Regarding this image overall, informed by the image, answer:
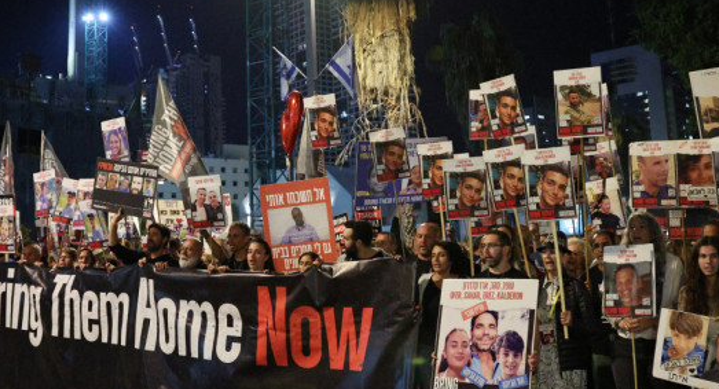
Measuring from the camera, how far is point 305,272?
5.28m

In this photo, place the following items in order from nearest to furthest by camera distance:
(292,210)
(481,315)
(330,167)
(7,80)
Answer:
(481,315)
(292,210)
(330,167)
(7,80)

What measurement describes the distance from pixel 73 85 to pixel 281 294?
226 ft

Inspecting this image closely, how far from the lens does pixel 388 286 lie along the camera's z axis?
4.98 m

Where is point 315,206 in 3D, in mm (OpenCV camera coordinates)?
(-464, 133, 6921)

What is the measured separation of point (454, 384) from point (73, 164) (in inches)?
2370

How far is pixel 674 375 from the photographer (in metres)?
4.19

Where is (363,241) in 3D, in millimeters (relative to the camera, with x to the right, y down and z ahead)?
(40, 472, 6592)

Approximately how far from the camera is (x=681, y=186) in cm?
561

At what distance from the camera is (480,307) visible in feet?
14.7

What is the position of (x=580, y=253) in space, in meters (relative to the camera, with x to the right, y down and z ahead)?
(2.20, 0.59, 6.55)

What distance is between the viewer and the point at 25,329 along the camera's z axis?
7435mm

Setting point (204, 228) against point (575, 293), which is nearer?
point (575, 293)

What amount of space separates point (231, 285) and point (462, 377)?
2.26 meters

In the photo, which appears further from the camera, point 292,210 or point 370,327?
point 292,210

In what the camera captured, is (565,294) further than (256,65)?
No

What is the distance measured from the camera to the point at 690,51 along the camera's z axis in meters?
17.1

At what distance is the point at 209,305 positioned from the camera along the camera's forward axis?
5.82 meters

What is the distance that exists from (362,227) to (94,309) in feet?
9.52

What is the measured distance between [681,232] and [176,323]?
183 inches

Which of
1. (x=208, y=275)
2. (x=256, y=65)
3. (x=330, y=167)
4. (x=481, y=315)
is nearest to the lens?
(x=481, y=315)

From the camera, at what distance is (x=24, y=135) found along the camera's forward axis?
5741 centimetres

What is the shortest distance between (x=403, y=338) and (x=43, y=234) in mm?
9938
